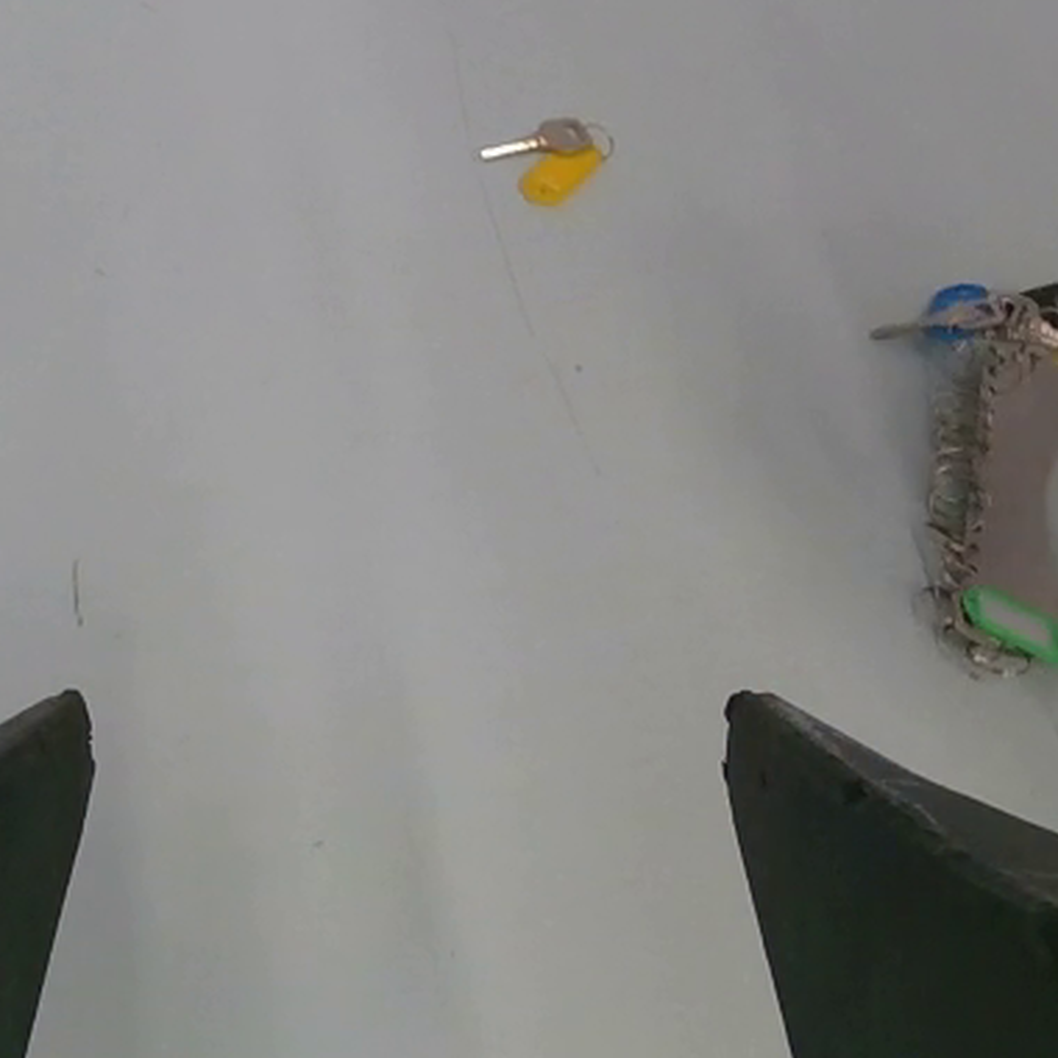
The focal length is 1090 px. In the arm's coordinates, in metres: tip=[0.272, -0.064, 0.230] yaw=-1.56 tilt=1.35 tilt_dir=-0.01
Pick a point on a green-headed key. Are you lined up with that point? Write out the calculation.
Green-headed key: pixel (1020, 627)
Spot straight below the gripper: (338, 960)
Offset right in the picture ≈ 0.261 m
Offset up in the picture ≈ 0.127 m
Picture right, in the arm's axes = (cos(yaw), sin(yaw)) = (cos(-1.56), sin(-1.56)) = (0.011, -1.000)
Picture up, in the arm's axes = (-sin(yaw), cos(yaw)) = (1.000, 0.011)
Move = offset right * picture right + offset up * picture up = 0.261 * (0.011, -1.000) + 0.127 * (1.000, 0.011) = (0.130, -0.260) m
New position = tip + move = (0.272, -0.064) + (0.130, -0.260) = (0.402, -0.324) m
Length of the move = sqrt(0.130^2 + (-0.260)^2) = 0.291 m
Lined up (within 0.02 m)? 0.291 >= 0.02, so no
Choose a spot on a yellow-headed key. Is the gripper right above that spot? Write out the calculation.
Yellow-headed key: pixel (561, 168)
Spot straight below the gripper: (338, 960)
Offset right in the picture ≈ 0.092 m
Offset up in the picture ≈ 0.350 m
Picture right, in the arm's axes = (cos(yaw), sin(yaw)) = (cos(-1.56), sin(-1.56)) = (0.011, -1.000)
Picture up, in the arm's axes = (-sin(yaw), cos(yaw)) = (1.000, 0.011)
Move = offset right * picture right + offset up * picture up = 0.092 * (0.011, -1.000) + 0.350 * (1.000, 0.011) = (0.351, -0.088) m
New position = tip + move = (0.272, -0.064) + (0.351, -0.088) = (0.623, -0.152) m
Length of the move = sqrt(0.351^2 + (-0.088)^2) = 0.362 m
Lined up (within 0.02 m)? 0.362 >= 0.02, so no
